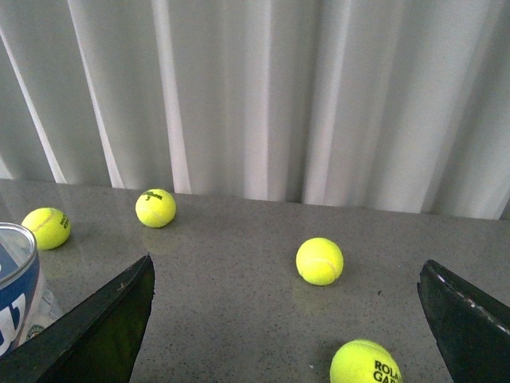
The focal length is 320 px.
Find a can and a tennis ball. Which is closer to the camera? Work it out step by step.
Can: at (29, 307), depth ≈ 22.7 cm
Tennis ball: at (319, 258), depth ≈ 44.4 cm
Comparison: 22.7 < 44.4
Closer: can
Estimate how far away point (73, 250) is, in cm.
52.7
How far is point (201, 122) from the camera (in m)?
0.615
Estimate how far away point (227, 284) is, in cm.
46.7
